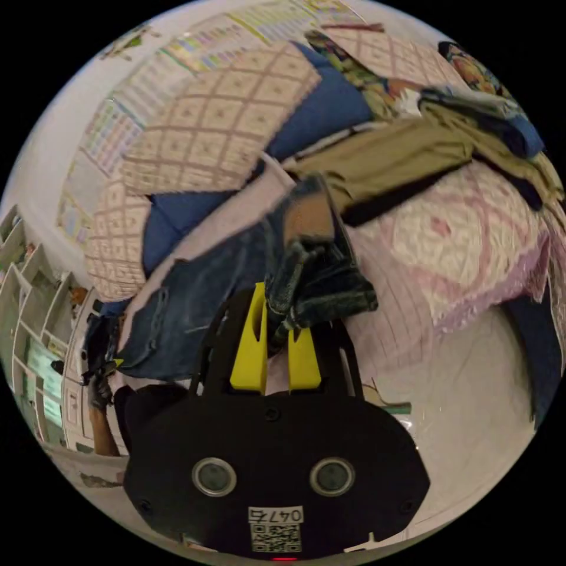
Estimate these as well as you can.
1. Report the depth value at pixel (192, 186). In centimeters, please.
About 67.7 cm.
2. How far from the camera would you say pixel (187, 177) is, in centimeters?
About 64.6 cm.
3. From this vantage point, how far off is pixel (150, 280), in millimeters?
About 948 mm.
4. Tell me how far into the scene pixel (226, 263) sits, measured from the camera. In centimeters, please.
About 41.3 cm.
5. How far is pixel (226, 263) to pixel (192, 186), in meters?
About 0.607 m.
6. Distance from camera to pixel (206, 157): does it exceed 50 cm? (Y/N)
Y.
